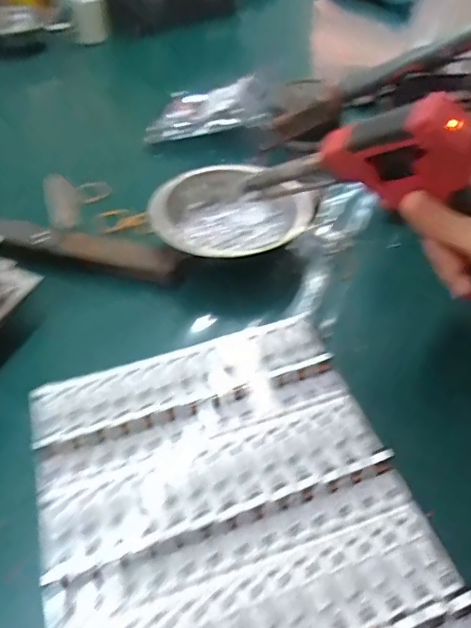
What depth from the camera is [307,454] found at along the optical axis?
0.293m

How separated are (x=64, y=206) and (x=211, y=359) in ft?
0.839

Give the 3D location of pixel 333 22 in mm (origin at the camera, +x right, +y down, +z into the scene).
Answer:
(217, -644, 1083)

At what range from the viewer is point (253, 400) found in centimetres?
32.3

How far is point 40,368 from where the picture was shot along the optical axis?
41.3 centimetres

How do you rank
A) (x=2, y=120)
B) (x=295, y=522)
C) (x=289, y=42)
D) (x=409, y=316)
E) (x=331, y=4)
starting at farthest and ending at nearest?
(x=289, y=42) > (x=331, y=4) > (x=2, y=120) > (x=409, y=316) > (x=295, y=522)

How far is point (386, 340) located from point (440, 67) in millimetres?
230

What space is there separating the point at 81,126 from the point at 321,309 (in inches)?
30.06

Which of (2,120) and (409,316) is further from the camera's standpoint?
(2,120)

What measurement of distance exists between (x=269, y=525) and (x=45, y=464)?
137mm

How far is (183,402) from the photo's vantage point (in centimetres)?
31.6

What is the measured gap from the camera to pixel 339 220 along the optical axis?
460mm

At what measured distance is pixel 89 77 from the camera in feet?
2.945

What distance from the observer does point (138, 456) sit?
29.9 centimetres

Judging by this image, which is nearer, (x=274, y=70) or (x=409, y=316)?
(x=409, y=316)

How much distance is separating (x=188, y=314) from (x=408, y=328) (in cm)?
18.6

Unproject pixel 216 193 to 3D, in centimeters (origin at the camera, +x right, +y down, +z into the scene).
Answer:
(-1.8, -11.1, 45.3)

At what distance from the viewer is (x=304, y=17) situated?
1151mm

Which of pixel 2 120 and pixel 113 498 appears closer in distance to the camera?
pixel 113 498

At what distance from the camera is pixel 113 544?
10.34 inches

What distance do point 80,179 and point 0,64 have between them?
23.8 centimetres

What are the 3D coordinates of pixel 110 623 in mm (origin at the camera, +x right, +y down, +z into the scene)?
(-61, 151, 239)

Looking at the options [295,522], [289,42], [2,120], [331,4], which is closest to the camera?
[295,522]
